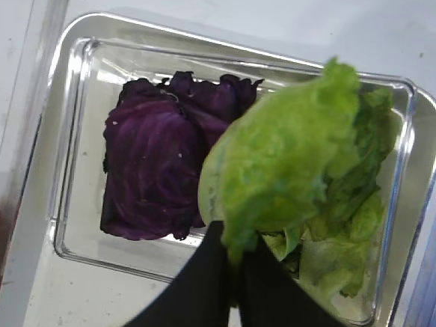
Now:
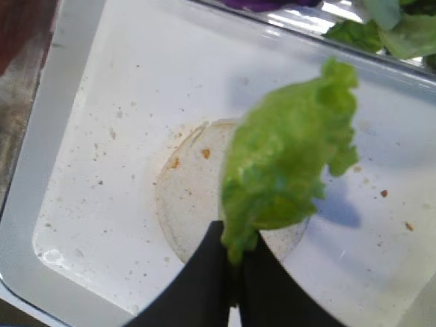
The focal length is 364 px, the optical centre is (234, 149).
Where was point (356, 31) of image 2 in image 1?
hidden
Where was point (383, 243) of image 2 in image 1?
out of view
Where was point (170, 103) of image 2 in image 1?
[91, 315]
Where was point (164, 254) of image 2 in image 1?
out of view
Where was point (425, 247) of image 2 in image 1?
out of view
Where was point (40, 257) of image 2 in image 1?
out of view
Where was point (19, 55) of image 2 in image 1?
out of view
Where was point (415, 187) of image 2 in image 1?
out of view
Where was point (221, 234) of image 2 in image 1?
on the gripper
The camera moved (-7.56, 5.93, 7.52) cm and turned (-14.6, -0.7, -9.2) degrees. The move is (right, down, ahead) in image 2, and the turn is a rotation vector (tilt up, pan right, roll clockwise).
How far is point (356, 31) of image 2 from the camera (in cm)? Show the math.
In image 1: hidden, so can't triangulate
Estimated depth: about 18.2 cm
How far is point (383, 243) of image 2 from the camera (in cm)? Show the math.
In image 1: out of view, so can't triangulate
Estimated depth: about 20.8 cm
